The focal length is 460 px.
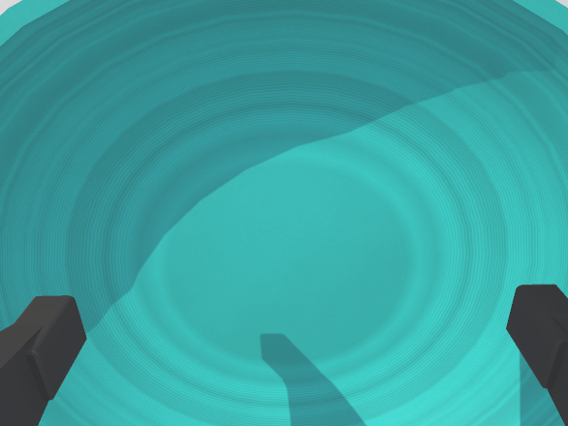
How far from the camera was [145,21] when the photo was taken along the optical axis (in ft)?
0.281

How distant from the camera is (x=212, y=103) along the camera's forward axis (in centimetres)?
11.1

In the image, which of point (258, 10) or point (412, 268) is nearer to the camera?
point (258, 10)

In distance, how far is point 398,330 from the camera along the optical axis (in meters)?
0.152

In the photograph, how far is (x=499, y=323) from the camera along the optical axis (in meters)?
0.139

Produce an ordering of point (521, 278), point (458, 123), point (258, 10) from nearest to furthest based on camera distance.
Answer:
point (258, 10) → point (458, 123) → point (521, 278)

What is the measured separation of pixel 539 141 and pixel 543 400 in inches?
3.19

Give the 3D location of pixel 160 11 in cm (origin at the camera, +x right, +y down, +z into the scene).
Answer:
(-2.2, -3.7, 8.4)

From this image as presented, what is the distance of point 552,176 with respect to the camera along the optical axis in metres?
0.108

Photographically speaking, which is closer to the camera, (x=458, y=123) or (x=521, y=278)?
(x=458, y=123)

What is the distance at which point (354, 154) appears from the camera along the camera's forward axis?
0.123 meters

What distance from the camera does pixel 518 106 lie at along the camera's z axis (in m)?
0.099

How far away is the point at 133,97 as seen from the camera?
104 mm

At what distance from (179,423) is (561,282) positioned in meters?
0.128

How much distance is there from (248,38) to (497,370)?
0.124 metres

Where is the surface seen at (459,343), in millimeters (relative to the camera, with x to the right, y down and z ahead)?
(57, 43, 148)

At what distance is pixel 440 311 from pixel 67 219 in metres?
0.115
